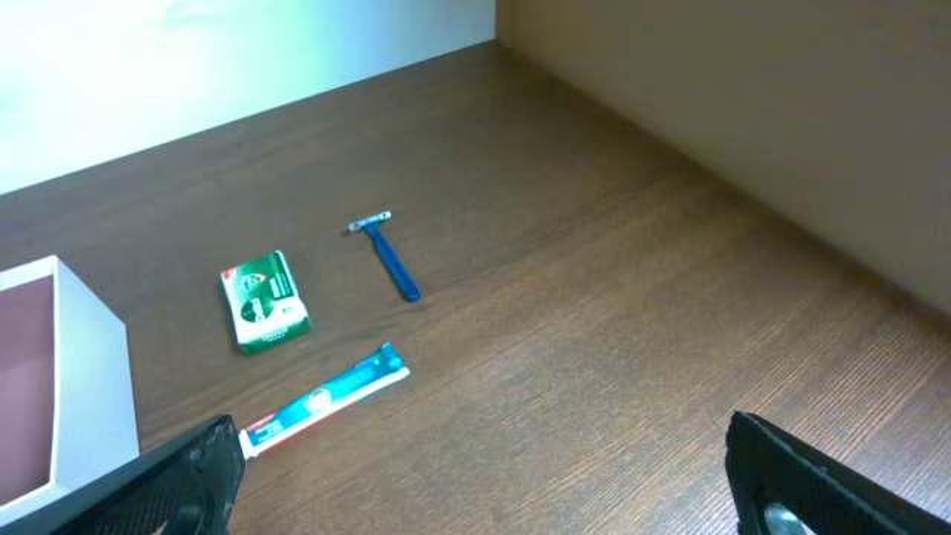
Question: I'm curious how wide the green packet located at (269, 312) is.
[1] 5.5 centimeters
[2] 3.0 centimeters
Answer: 1

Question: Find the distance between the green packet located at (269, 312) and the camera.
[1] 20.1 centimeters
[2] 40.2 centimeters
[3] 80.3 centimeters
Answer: 2

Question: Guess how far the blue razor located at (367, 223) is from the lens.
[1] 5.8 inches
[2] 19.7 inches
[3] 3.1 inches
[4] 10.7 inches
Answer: 2

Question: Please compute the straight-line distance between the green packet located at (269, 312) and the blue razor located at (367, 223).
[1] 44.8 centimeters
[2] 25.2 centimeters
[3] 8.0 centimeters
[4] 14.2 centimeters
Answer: 4

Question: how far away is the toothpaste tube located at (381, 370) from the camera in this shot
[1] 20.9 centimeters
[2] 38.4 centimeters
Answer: 2

